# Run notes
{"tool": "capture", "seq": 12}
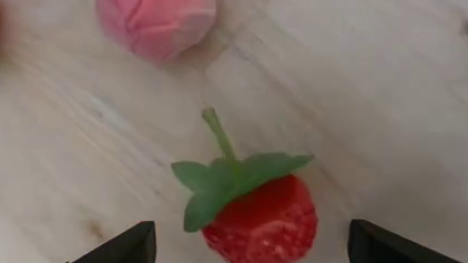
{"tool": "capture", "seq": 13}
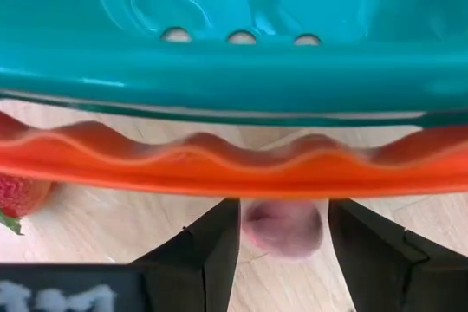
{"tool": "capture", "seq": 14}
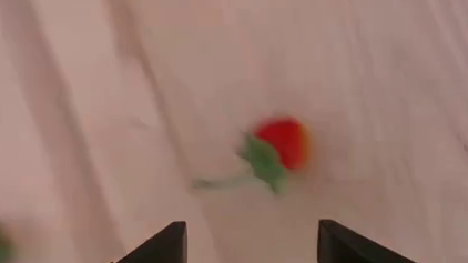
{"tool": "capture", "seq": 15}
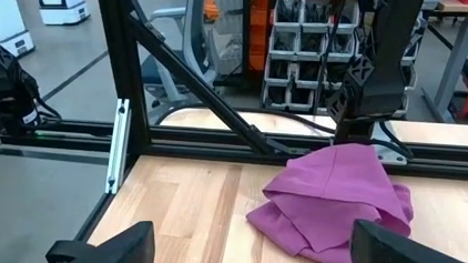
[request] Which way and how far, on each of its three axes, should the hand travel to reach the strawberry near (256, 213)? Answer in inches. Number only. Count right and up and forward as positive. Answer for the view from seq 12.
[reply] (0.0, 0.5, -0.4)
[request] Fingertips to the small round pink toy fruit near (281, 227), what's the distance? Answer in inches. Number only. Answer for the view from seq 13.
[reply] 0.7
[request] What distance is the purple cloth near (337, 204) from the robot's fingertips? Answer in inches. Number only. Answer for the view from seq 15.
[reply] 13.8
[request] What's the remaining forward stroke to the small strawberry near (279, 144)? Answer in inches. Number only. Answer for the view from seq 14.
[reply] 1.9
